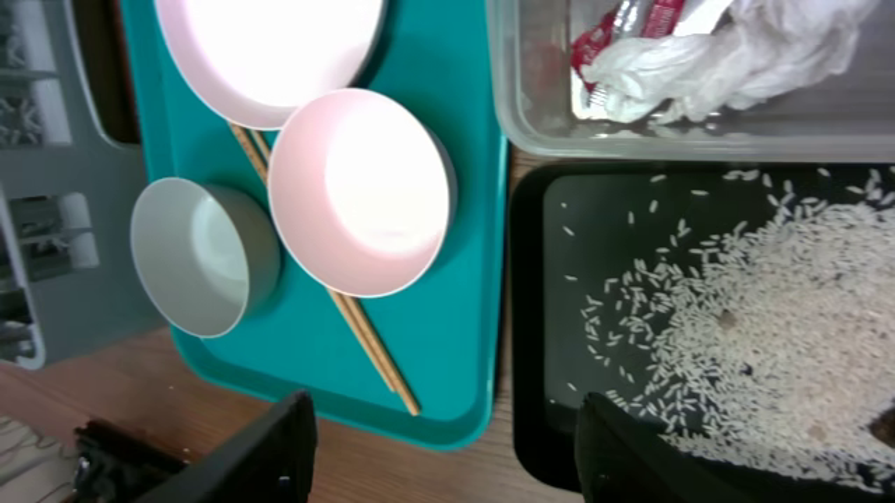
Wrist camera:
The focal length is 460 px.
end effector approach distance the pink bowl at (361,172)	9 inches
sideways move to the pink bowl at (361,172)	left by 2 inches
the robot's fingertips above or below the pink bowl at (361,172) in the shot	below
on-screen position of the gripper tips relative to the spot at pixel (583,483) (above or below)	above
